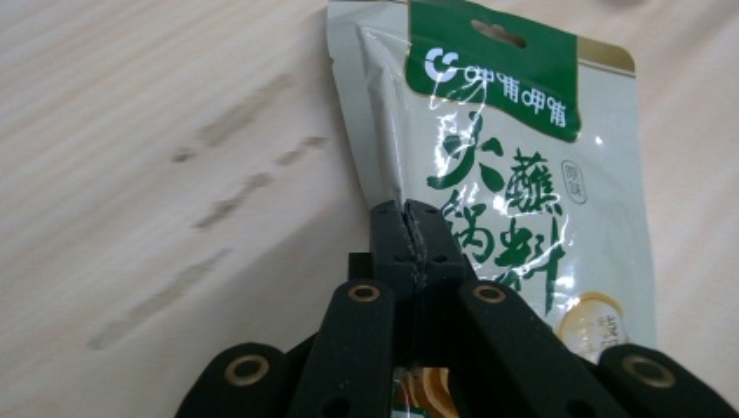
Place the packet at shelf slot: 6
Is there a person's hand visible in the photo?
No, no hand is visible.
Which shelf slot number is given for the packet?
Slot 6
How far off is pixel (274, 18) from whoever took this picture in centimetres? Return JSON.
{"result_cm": 14.7}
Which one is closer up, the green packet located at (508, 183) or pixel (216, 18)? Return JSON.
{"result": "green packet located at (508, 183)"}
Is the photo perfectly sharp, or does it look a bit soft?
It looks a bit soft and slightly grainy, with some shiny glare on the packaging.
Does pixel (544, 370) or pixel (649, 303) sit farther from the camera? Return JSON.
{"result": "pixel (649, 303)"}
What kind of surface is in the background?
A pale wood-grain surface
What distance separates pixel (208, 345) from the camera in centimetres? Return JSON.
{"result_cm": 11.7}
